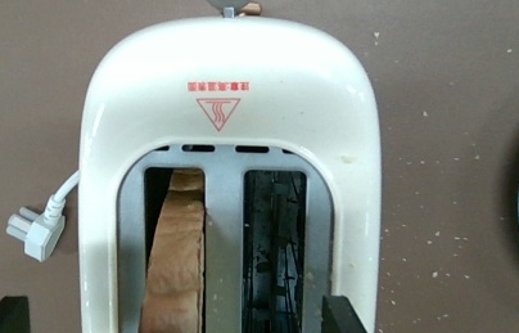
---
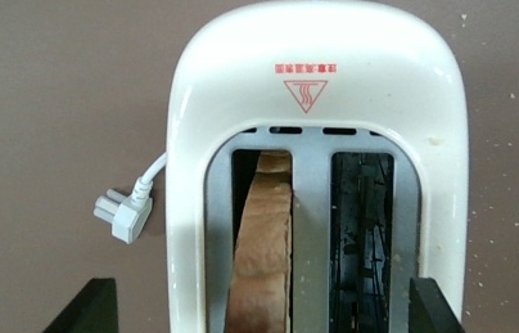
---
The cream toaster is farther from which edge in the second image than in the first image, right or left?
left

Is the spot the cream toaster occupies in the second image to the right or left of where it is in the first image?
right

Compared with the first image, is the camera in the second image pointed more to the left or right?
left

